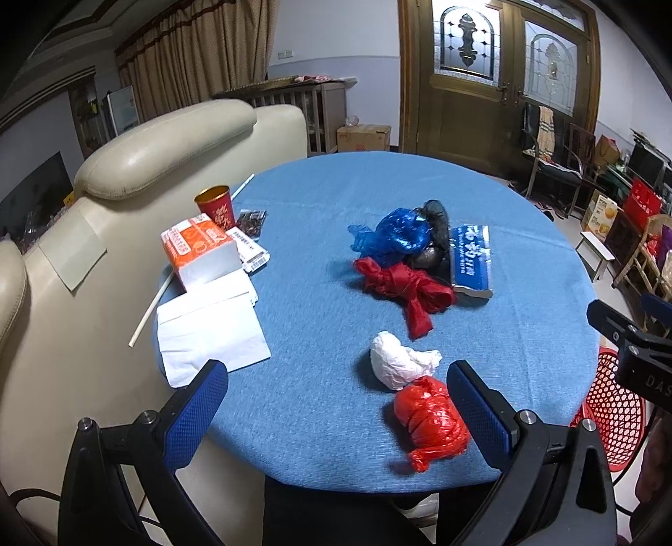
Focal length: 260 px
### Which is closer: pixel (x=494, y=158), the red ribbon-like bag seen at (x=403, y=288)? Answer in JSON.
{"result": "red ribbon-like bag seen at (x=403, y=288)"}

### distance from camera to the blue flat carton seen at (x=471, y=261)? Measure in centimeters. Answer in JSON.
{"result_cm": 28.8}

### Tell me the distance from the viewpoint to the blue crinkled bag seen at (x=395, y=235). Measure in centimeters. Answer in JSON.
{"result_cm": 31.6}

### Out of the crumpled white bag seen at (x=399, y=366) and the round blue-clothed table seen at (x=319, y=319), which is closer in? Answer in JSON.
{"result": "crumpled white bag"}

### What distance is the knotted red plastic bag seen at (x=431, y=422) from the camera at? Measure in centimeters. Answer in JSON.
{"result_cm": 17.5}

### Is pixel (x=445, y=458) more than 12 cm from where the picture was taken? Answer in JSON.
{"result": true}

